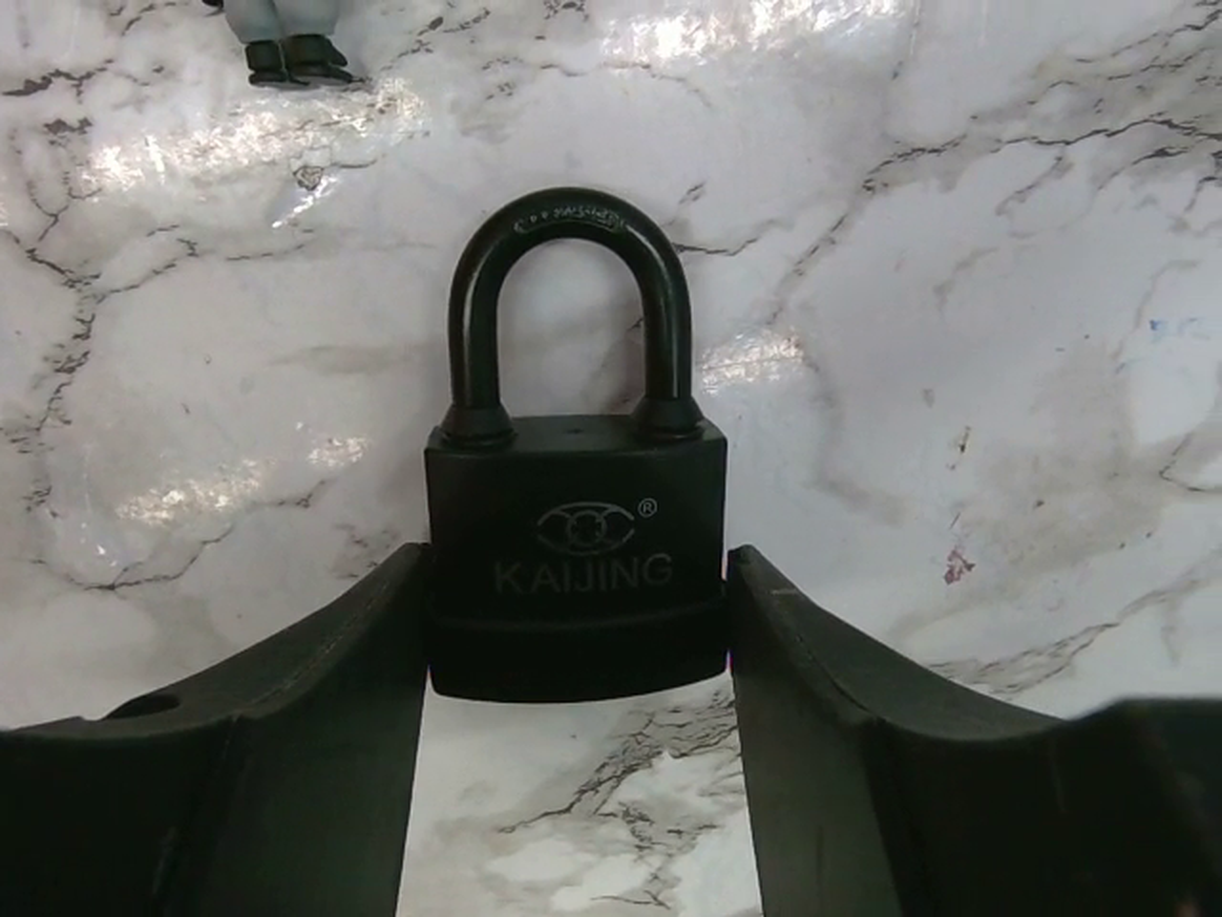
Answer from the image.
In this image, is the black padlock at (575, 574) narrower than 3 cm? Return a boolean.
False
Length of the black padlock at (575, 574)?
8.9 cm
Distance between the marble counter at (993, 287) and the black padlock at (575, 574) please
10.0 cm
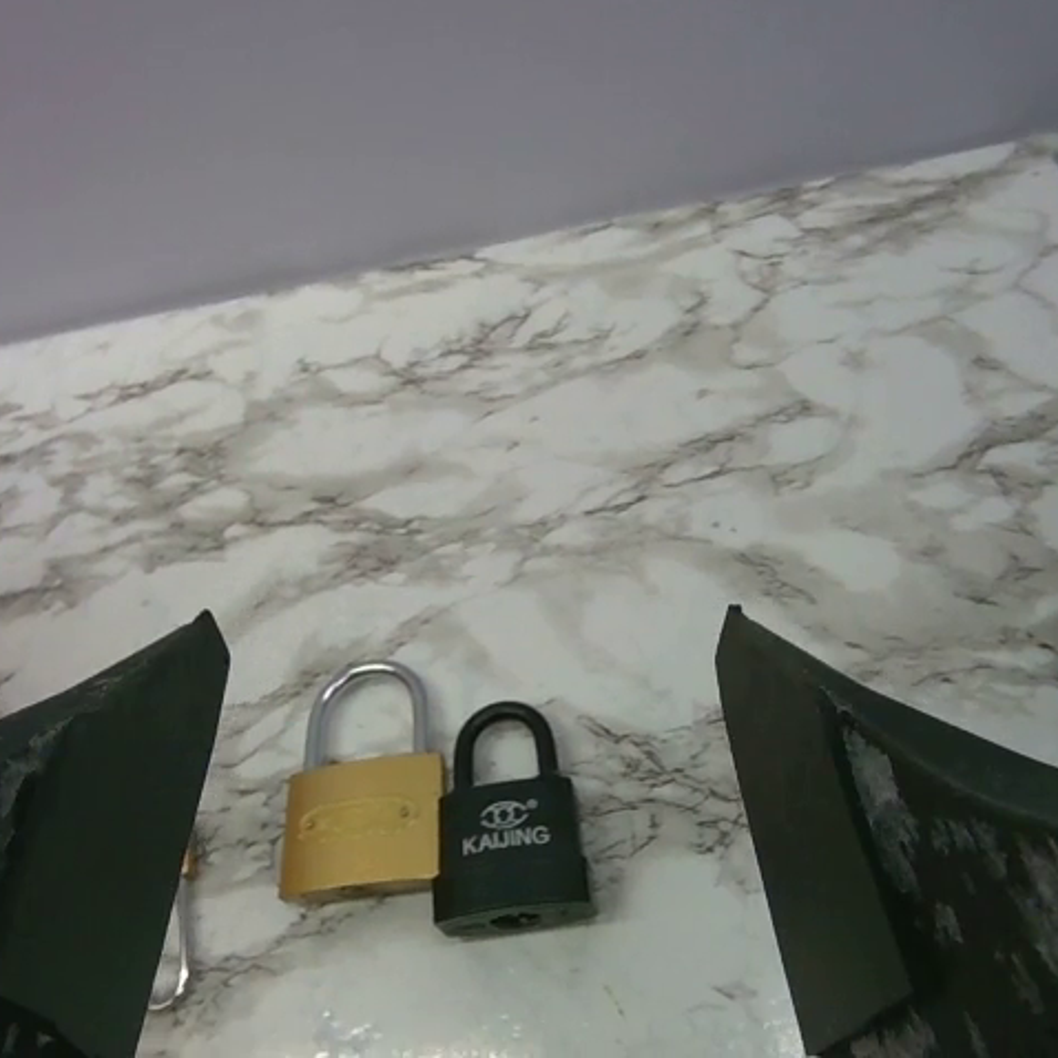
In this image, is the padlocks at (510, 848) narrower than 3 cm? Return a boolean.
False
Length of the padlocks at (510, 848)?
8.7 cm
